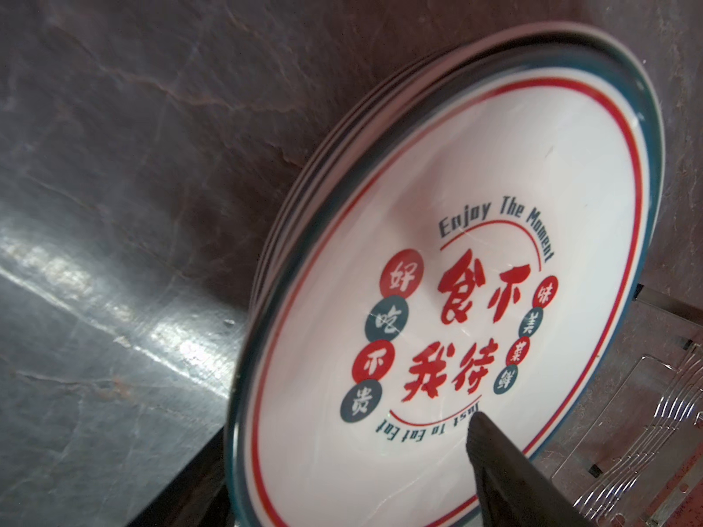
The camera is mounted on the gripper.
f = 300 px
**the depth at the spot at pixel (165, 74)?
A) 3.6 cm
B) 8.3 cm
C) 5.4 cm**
B) 8.3 cm

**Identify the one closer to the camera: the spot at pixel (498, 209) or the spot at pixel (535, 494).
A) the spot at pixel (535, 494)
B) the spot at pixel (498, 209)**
A) the spot at pixel (535, 494)

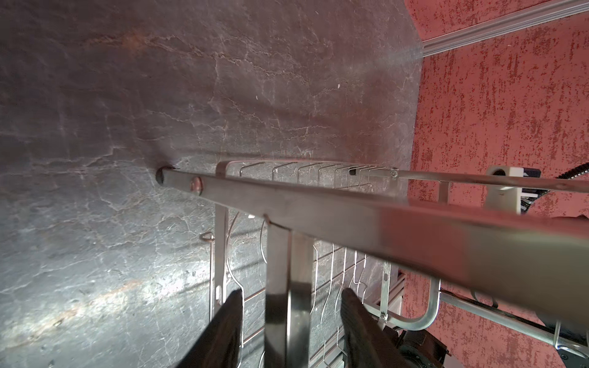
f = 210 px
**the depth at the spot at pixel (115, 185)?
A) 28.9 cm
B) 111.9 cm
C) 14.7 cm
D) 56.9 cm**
C) 14.7 cm

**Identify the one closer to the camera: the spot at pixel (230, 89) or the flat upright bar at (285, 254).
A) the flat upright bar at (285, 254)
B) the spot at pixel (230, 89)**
A) the flat upright bar at (285, 254)

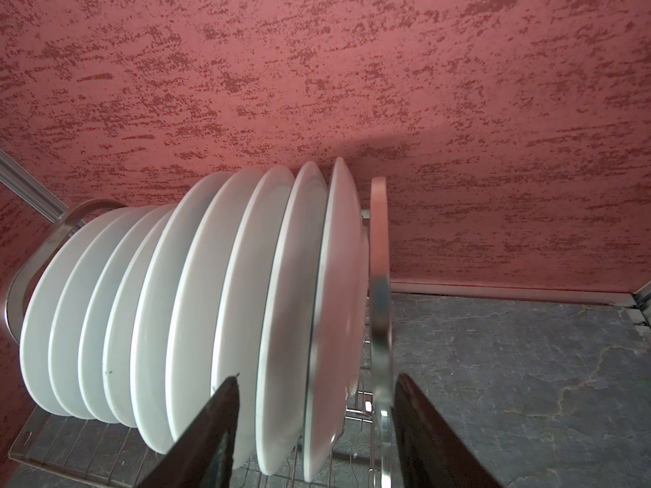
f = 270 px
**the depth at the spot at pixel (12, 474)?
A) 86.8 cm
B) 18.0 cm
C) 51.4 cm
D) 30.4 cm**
C) 51.4 cm

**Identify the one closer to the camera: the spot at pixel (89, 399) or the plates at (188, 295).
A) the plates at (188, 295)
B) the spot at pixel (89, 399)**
A) the plates at (188, 295)

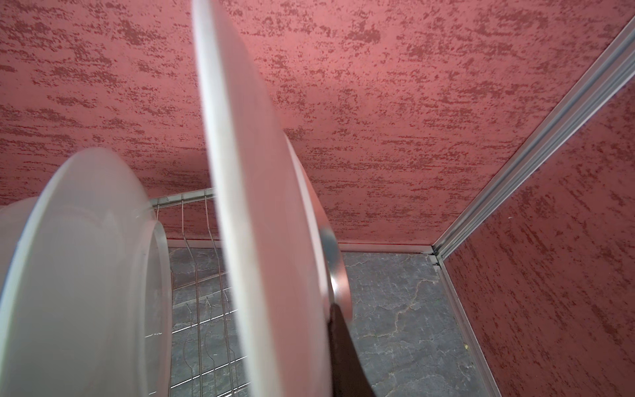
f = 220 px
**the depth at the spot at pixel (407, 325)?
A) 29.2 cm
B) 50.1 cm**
B) 50.1 cm

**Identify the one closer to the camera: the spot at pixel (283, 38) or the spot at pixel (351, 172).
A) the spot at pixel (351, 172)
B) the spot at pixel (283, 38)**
B) the spot at pixel (283, 38)

